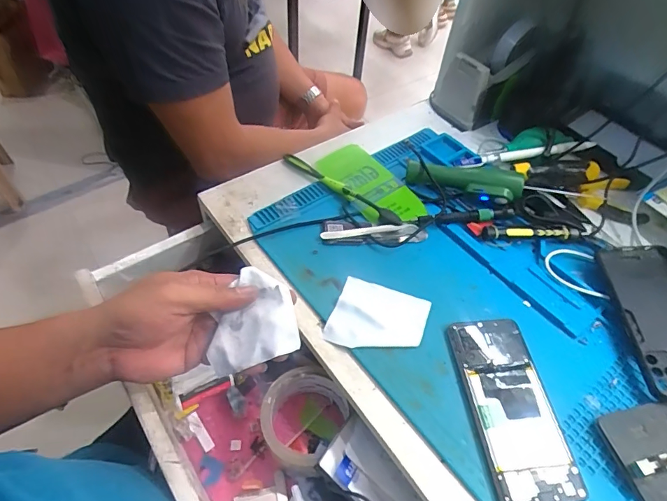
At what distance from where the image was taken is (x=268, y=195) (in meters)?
0.52

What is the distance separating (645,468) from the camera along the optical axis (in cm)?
32.9

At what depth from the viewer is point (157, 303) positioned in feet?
1.09

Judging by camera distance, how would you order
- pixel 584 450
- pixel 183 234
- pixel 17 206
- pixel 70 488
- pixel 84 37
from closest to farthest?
pixel 70 488
pixel 584 450
pixel 183 234
pixel 84 37
pixel 17 206

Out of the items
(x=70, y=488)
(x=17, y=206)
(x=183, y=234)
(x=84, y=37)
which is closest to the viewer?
(x=70, y=488)

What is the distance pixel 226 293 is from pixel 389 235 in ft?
0.67

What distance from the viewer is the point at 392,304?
428 mm

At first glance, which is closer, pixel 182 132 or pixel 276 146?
pixel 182 132

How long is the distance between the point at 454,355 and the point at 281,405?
7.72 inches

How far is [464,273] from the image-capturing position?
461 mm

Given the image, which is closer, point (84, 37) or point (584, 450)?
point (584, 450)

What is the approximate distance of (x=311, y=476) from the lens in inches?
16.65

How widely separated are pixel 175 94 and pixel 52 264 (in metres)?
1.13

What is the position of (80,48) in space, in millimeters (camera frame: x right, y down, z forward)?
(-370, -295, 618)

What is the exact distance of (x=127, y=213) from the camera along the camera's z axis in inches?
58.23

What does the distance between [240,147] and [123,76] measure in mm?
183

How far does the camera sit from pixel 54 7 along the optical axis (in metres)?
0.61

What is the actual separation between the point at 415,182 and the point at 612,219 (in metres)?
0.25

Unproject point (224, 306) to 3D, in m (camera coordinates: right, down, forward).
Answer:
(-0.091, 0.047, 0.355)

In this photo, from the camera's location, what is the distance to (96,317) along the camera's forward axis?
338mm

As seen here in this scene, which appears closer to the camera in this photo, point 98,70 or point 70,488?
point 70,488

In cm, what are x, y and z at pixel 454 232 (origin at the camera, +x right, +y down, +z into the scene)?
(14.0, -2.1, 48.7)

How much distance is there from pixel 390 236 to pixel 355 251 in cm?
4.4
